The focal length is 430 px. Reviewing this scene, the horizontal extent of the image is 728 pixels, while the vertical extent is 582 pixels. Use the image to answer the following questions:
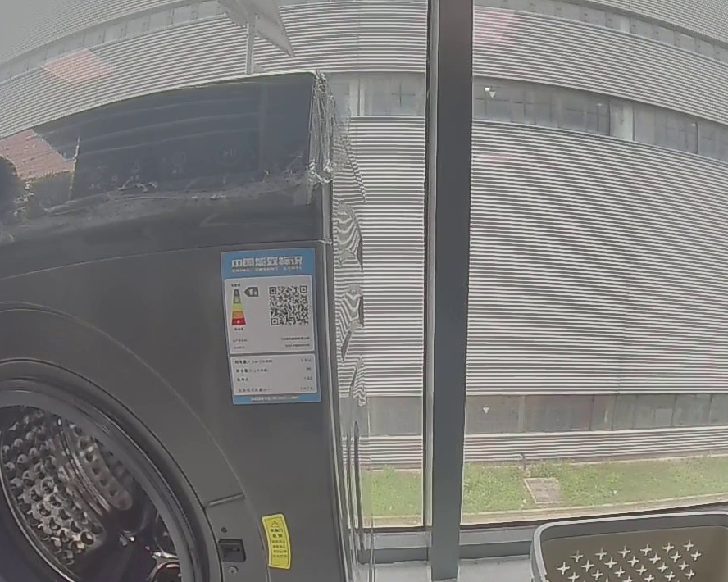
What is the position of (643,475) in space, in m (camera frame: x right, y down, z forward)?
(0.770, 0.474, 0.932)

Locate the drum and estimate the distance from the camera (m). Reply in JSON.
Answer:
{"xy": [82, 525], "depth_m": 0.416}

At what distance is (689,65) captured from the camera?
0.88 metres

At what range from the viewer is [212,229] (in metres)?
0.30

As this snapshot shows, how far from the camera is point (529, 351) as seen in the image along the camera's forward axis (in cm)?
94.3

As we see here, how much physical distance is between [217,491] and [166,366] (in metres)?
0.11

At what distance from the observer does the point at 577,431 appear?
94.4 centimetres

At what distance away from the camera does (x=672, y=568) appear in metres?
0.46

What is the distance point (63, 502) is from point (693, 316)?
132.4 centimetres

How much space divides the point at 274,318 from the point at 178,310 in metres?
0.07

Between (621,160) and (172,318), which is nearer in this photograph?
(172,318)

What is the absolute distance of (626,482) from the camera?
93.7 cm

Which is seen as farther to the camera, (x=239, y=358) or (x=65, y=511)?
(x=65, y=511)

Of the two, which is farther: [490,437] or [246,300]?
[490,437]

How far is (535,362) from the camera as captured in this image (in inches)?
37.17

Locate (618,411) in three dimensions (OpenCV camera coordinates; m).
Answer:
(0.648, 0.280, 0.935)

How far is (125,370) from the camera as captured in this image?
1.029 feet

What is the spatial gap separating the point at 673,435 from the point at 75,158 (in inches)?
51.70
